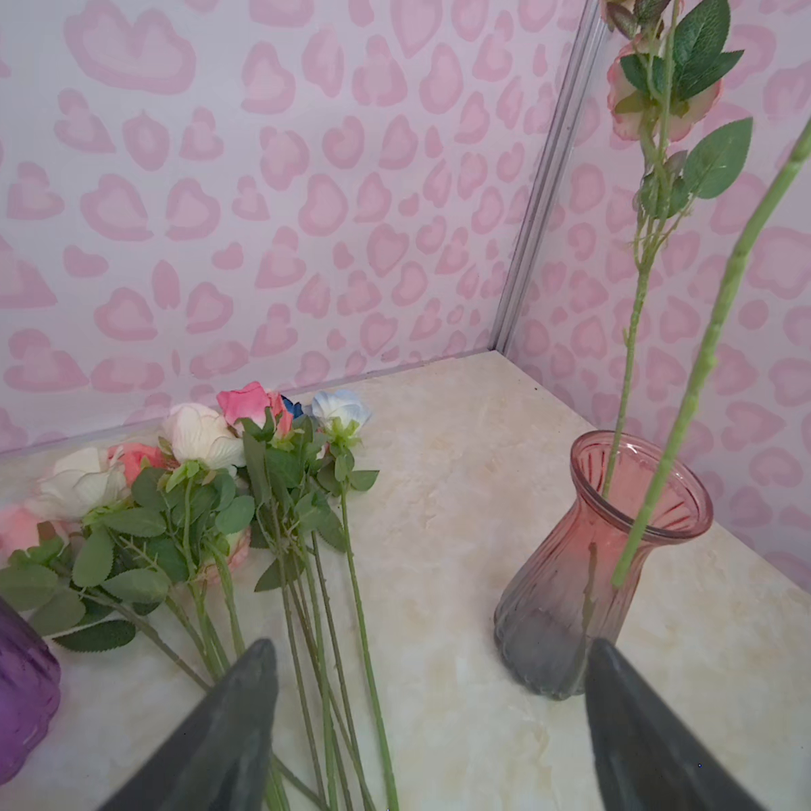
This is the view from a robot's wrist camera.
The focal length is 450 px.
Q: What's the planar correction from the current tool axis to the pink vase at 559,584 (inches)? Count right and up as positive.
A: 4.3, -7.6
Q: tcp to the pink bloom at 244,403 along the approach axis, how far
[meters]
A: 0.357
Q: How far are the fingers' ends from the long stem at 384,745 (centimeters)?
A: 32.3
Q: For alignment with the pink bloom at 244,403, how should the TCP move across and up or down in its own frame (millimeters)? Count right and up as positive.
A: -182, -120
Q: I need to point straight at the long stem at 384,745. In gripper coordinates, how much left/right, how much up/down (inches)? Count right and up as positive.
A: -1.2, -11.4
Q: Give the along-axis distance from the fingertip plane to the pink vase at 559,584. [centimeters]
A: 20.0
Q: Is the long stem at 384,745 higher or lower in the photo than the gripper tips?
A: lower
